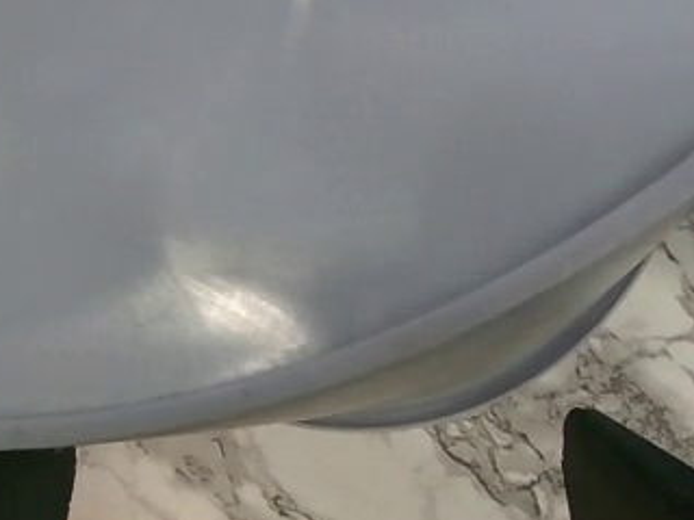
**Question:** Which has more distance from the camera: point (525,460) or point (29,477)?
**Answer:** Point (525,460)

**Question:** Depth to point (664,293), please. Give it in meters.
**Answer:** ~0.319 m

**Question:** What distance is point (378,501) from the camera at (meters)?
**Answer:** ~0.327 m

**Question:** What's the distance between point (74,516) and point (664,293) (meters)?
**Answer:** ~0.251 m

**Question:** Let me know whether point (352,495) is farther from the camera than 0.2 m. Write 1 for yes and 0 for no.
**Answer:** 1

**Question:** how far away is point (378,501) from point (525,460)
Give it in meters.
**Answer:** ~0.059 m

**Question:** Find the distance between point (74,516) and the camera. Give it in meters.
**Answer:** ~0.344 m

